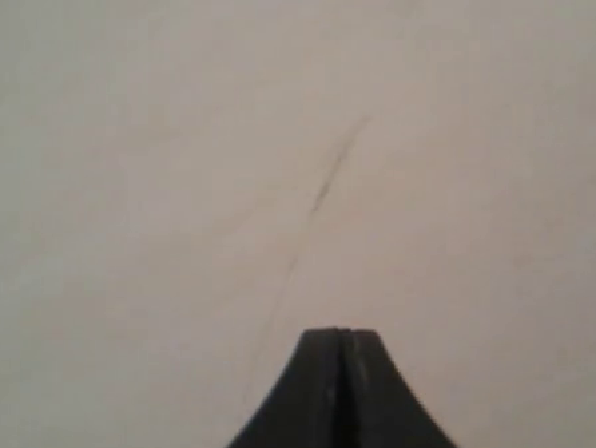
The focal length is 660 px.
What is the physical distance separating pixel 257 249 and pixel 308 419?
0.283m

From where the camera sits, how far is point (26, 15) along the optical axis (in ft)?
1.277

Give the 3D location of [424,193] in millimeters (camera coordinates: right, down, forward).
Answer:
(67, -16, 347)

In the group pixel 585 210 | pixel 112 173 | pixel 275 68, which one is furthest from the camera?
pixel 112 173

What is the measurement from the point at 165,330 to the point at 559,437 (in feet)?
0.729

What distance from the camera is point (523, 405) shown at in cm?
34.5

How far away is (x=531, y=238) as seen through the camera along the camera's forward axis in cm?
33.8

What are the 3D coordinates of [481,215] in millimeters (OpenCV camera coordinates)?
(97, -4, 342)

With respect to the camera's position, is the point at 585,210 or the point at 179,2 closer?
the point at 585,210

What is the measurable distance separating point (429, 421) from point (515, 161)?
275 millimetres

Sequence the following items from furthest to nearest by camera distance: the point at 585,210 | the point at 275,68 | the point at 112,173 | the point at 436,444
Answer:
the point at 112,173 → the point at 275,68 → the point at 585,210 → the point at 436,444

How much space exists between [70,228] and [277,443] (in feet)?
1.112

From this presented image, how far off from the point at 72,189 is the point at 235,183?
98 millimetres

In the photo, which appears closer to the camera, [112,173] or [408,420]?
[408,420]

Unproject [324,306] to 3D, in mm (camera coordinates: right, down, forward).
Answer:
(14, 45, 361)

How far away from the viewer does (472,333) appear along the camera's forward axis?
347 mm

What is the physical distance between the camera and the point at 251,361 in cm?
37.4

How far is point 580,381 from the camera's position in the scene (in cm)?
33.9

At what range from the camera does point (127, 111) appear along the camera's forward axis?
0.380 m

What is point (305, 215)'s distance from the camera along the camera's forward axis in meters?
0.361

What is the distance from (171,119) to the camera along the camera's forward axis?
1.230 ft

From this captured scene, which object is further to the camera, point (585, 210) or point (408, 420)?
point (585, 210)

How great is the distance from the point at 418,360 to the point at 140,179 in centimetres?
18.5
